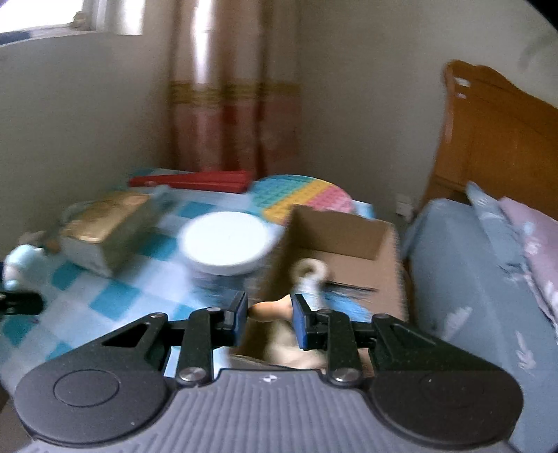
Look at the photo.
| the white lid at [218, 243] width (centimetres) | 10 |
